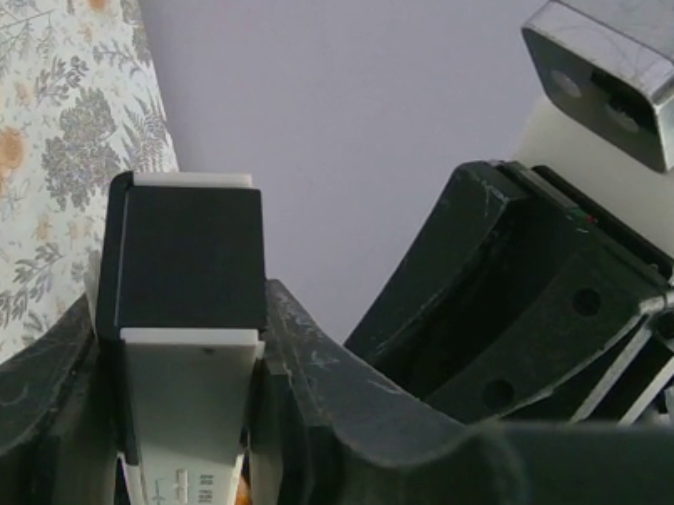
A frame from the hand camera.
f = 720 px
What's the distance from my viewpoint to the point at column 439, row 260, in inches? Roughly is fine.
9 in
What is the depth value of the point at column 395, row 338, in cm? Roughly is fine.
22 cm
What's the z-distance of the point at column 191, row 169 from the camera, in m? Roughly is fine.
0.84 m
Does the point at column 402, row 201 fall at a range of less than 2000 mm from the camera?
yes
